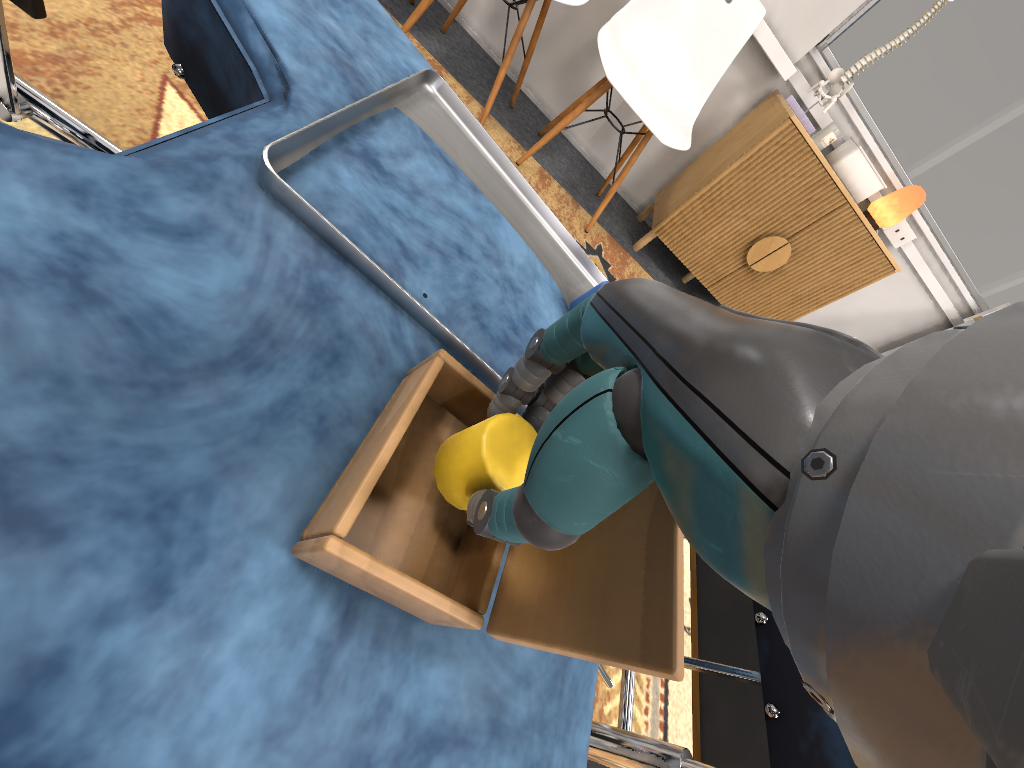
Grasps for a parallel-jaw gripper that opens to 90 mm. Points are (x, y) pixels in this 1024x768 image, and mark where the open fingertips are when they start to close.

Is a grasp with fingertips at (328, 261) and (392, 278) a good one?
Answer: No

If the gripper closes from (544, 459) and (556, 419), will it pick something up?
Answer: No

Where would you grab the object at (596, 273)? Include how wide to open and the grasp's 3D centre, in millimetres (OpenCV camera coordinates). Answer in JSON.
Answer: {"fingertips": [[343, 96], [374, 128]], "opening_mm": 25, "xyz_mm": [-107, -190, 276]}

